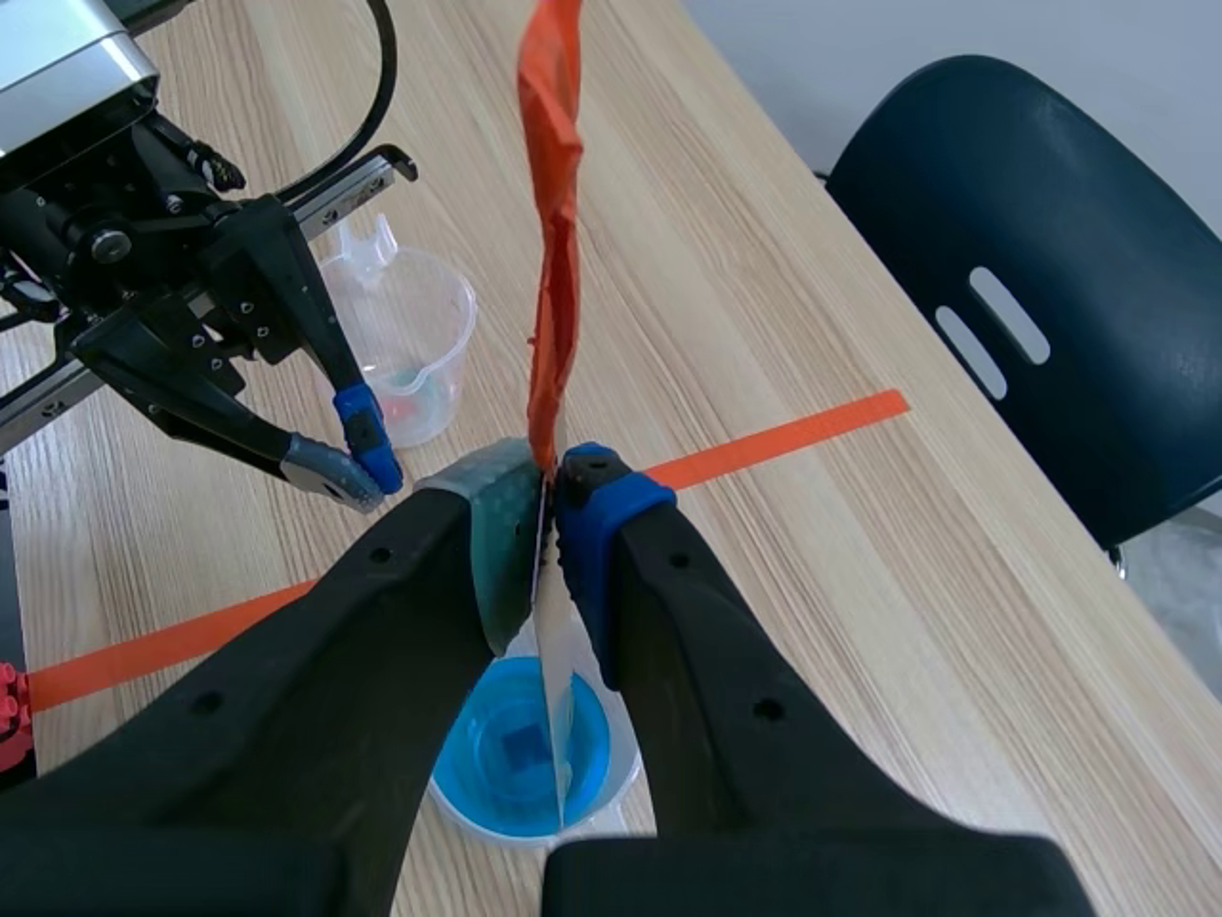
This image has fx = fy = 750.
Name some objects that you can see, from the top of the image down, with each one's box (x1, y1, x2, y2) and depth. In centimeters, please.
- dark blue chair: [827, 57, 1222, 548]; 62.9 cm
- clear plastic cup: [321, 214, 477, 447]; 49.2 cm
- clear plastic cup: [430, 623, 640, 846]; 35.3 cm

